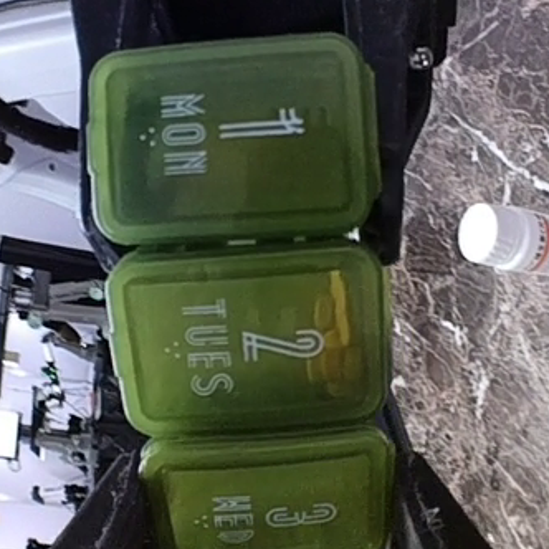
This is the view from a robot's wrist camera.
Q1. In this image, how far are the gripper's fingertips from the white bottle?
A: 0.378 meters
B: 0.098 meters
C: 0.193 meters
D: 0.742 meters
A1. C: 0.193 meters

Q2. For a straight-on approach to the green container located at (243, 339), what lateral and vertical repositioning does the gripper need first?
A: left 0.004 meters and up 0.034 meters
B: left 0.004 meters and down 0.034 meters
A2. A: left 0.004 meters and up 0.034 meters

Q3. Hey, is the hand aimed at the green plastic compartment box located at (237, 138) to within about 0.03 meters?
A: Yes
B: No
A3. B: No

